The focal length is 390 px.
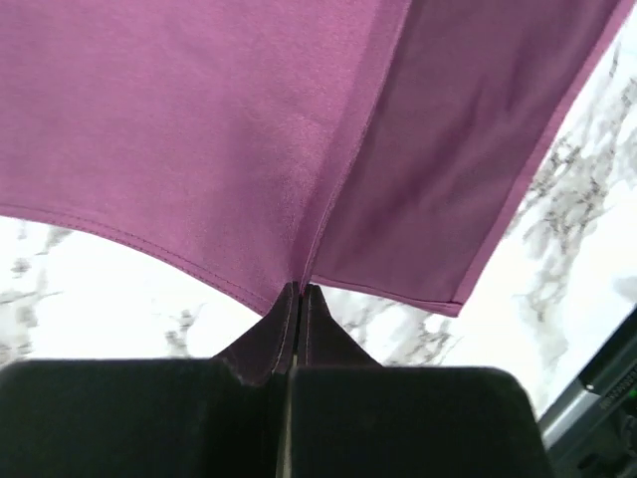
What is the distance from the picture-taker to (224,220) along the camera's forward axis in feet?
0.647

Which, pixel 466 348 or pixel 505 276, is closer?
pixel 505 276

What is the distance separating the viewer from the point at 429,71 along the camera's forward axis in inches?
6.17

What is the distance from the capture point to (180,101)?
0.568 ft

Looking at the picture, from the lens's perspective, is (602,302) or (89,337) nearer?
(602,302)

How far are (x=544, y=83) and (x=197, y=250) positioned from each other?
17.7 centimetres

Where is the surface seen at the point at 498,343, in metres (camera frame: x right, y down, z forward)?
(0.099, 0.055, 0.216)

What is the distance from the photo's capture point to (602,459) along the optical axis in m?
0.239

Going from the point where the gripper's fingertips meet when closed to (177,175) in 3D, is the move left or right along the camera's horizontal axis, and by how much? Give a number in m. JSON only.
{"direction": "left", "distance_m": 0.064}

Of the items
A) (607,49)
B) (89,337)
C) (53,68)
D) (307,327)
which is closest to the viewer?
(307,327)

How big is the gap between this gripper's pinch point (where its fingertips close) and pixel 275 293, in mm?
63

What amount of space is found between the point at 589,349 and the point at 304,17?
0.221 meters

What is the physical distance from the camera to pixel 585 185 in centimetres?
17.3

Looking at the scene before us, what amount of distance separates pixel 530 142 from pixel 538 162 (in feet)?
0.035

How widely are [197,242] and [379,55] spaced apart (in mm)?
126

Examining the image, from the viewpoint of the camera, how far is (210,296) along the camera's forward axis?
223mm

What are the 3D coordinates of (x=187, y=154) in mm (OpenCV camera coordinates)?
(-63, -42, 185)

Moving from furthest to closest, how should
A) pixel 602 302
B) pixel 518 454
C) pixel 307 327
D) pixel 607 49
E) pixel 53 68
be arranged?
pixel 602 302 > pixel 53 68 > pixel 607 49 > pixel 307 327 > pixel 518 454

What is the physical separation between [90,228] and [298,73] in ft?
0.456

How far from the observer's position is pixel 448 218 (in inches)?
7.25

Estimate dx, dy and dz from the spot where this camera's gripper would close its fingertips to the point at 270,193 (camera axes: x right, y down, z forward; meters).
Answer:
(-0.018, -0.043, 0.038)

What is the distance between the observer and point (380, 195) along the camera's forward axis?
0.599ft

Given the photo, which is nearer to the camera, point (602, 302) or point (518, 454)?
point (518, 454)

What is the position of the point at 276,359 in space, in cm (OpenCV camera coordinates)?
(-0.9, 2.3, 7.7)

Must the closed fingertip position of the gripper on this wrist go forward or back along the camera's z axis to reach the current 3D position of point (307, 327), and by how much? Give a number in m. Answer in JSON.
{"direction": "back", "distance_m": 0.050}

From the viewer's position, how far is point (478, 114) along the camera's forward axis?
16.2 centimetres

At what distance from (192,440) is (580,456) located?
0.966ft
